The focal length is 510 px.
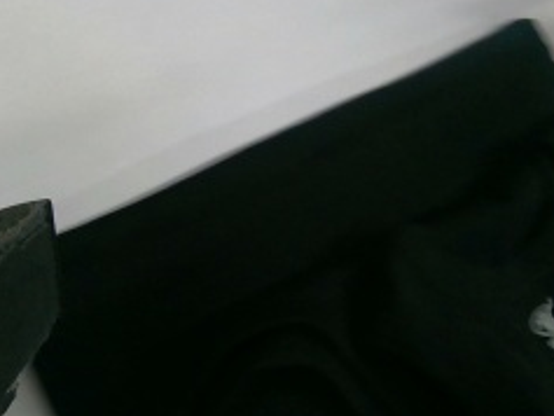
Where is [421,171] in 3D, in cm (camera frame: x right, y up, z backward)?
(7.4, 1.9, -26.0)

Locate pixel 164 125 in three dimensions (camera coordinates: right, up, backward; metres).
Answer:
(-0.048, 0.036, -0.215)

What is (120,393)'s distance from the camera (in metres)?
0.162

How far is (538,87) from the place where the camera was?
339mm

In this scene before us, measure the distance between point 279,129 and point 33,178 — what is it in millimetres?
110

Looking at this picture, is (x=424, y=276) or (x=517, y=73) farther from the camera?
(x=517, y=73)

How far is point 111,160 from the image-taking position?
198mm

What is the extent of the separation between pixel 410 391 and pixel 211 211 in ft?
0.339

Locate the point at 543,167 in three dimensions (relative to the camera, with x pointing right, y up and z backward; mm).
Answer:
(157, 24, -302)

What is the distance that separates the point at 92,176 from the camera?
7.55 inches

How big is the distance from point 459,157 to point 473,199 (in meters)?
0.026

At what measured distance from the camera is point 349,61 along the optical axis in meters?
0.282

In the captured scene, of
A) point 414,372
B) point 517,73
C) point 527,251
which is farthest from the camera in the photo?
point 517,73

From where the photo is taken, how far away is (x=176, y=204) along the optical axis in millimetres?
195

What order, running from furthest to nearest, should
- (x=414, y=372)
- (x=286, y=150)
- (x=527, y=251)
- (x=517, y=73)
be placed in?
(x=517, y=73) > (x=527, y=251) > (x=286, y=150) > (x=414, y=372)

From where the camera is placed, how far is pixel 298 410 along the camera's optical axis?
180mm

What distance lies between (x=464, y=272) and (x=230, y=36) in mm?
162

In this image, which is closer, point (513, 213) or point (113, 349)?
point (113, 349)

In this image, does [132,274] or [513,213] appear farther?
[513,213]

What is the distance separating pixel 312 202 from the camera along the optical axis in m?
0.223

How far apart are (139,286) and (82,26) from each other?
12.5 cm

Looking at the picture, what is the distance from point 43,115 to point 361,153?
144 millimetres

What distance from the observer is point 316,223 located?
0.716ft
